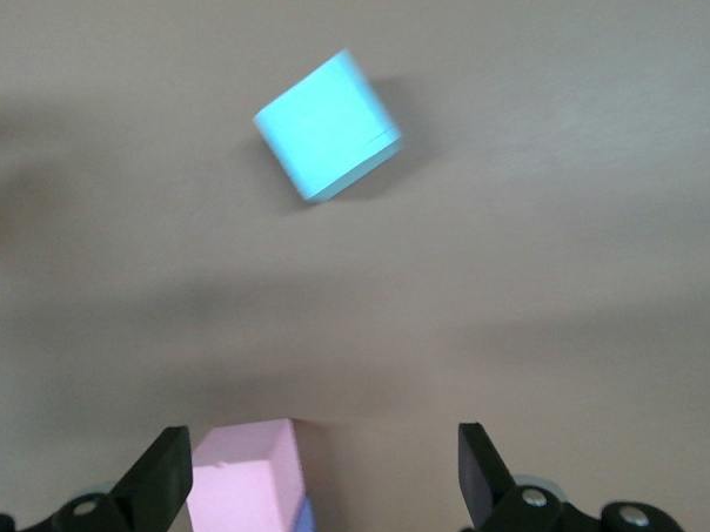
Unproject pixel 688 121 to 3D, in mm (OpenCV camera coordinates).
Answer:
(217, -94, 293)

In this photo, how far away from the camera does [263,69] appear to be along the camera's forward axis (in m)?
0.315

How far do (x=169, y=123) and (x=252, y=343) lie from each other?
17.0cm

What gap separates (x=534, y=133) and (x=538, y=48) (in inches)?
2.16

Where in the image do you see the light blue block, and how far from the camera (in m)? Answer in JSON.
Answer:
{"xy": [329, 125], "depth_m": 0.251}

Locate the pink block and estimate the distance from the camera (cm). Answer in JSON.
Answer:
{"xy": [246, 480], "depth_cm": 27.2}

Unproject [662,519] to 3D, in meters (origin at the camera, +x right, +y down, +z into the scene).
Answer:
(0.064, 0.053, 0.094)

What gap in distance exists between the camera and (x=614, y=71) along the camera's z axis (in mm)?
294

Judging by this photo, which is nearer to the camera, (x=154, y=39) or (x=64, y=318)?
(x=154, y=39)

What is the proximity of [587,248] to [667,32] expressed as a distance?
0.146m

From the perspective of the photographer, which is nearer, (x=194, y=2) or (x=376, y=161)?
(x=376, y=161)

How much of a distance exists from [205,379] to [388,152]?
21.6cm

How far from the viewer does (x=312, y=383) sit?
13.27 inches

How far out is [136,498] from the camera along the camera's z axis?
114 mm

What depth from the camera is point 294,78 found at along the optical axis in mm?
313

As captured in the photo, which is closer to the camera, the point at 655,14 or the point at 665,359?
the point at 655,14

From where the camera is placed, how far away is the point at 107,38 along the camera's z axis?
323 mm

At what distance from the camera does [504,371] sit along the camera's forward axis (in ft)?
1.058

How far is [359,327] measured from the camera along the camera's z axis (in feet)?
1.079
